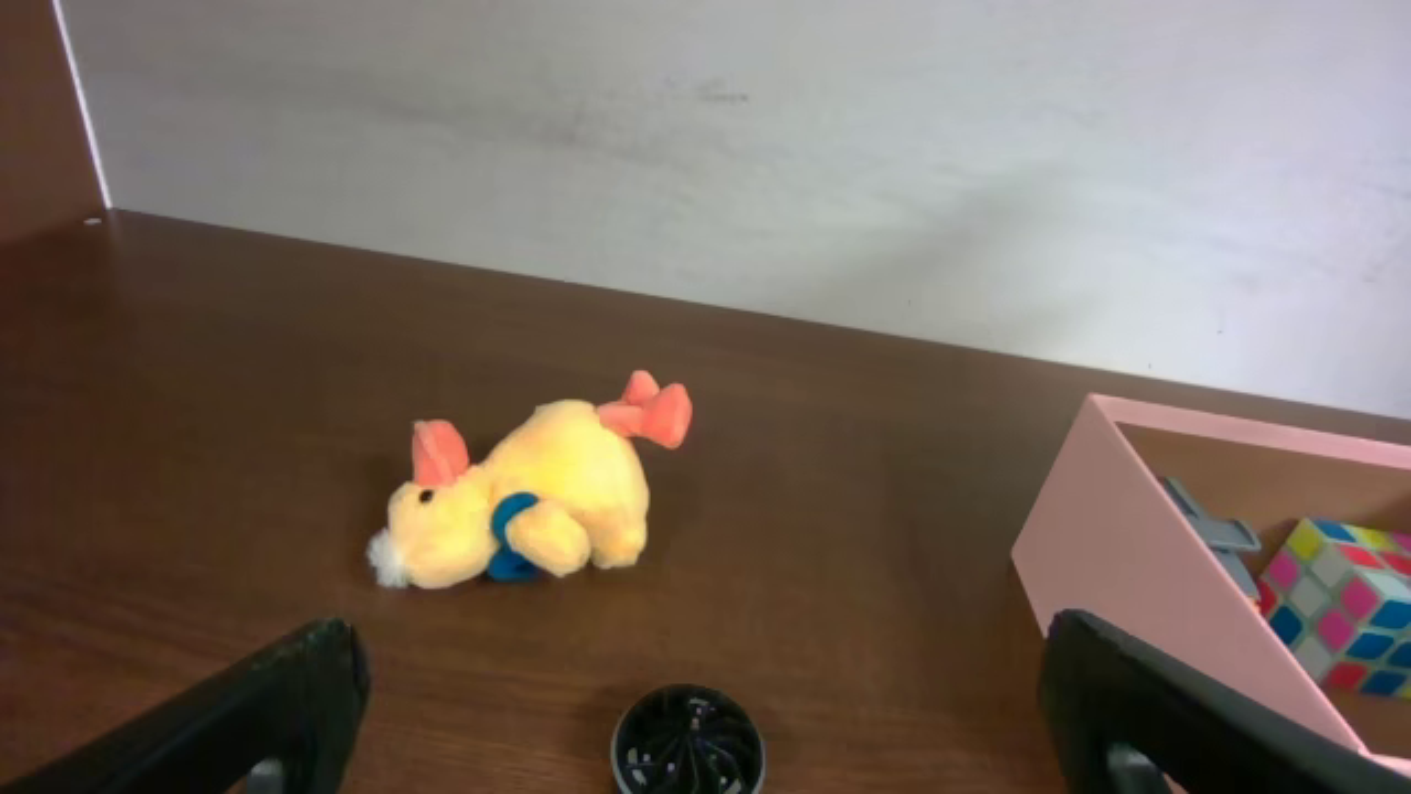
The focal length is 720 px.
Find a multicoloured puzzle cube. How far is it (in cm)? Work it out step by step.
Position in the image: (1334, 585)
Endpoints: (1334, 523), (1334, 687)
Span in pixels = 687 − 523 = 164 px
True span ≈ 7.5 cm
Depth = focal length × true span ÷ span in pixels = 720 × 7.5 ÷ 164 = 32.9 cm
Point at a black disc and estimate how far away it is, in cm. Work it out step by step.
Position in the image: (688, 746)
Endpoints: (614, 738), (759, 738)
Span in pixels = 759 − 614 = 145 px
True span ≈ 4.9 cm
Depth = focal length × true span ÷ span in pixels = 720 × 4.9 ÷ 145 = 24.3 cm
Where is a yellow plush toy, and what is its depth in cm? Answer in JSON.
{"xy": [512, 517], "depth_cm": 29.2}
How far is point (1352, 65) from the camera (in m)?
0.508
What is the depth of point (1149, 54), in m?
0.513
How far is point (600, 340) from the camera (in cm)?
53.9
